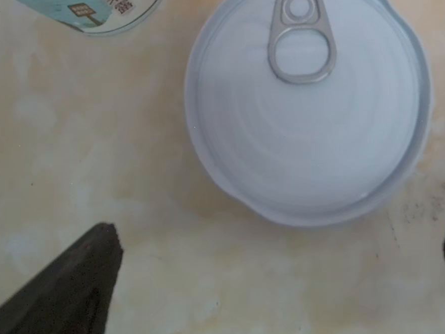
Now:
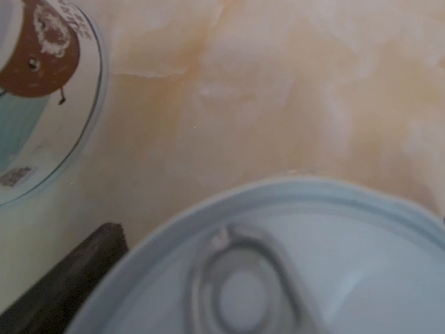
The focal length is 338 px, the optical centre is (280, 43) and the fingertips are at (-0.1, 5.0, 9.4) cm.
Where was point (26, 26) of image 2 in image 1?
out of view
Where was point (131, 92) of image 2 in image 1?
out of view
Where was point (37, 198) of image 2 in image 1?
[129, 31]
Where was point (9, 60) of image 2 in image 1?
out of view
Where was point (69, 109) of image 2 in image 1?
out of view
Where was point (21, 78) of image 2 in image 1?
out of view
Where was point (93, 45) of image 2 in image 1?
out of view
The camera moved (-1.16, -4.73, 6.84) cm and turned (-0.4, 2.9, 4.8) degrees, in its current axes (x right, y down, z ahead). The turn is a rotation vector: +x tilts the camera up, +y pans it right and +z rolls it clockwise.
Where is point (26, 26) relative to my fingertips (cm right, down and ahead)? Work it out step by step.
Same point in image 1: out of view, so can't triangulate
Depth by eye ≈ 8.8 cm
Right of the camera = (x - centre x) × depth / focal length = (26 - 280) × 8.8 / 338 = -6.6 cm
Down from the camera = (y - centre y) × depth / focal length = (26 - 43) × 8.8 / 338 = -0.4 cm
Offset = (right, down, depth) - fingertips = (-6.6, -0.4, 8.8) - (-0.1, 5.0, 9.4) = (-6.5, -5.4, -0.6) cm
Between the fingers? no
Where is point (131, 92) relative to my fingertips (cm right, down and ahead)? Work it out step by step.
Same point in image 1: out of view, so can't triangulate
Depth by eye ≈ 11.9 cm
Right of the camera = (x - centre x) × depth / focal length = (131 - 280) × 11.9 / 338 = -5.2 cm
Down from the camera = (y - centre y) × depth / focal length = (92 - 43) × 11.9 / 338 = 1.7 cm
Offset = (right, down, depth) - fingertips = (-5.2, 1.7, 11.9) - (-0.1, 5.0, 9.4) = (-5.1, -3.3, 2.5) cm
Between the fingers? no
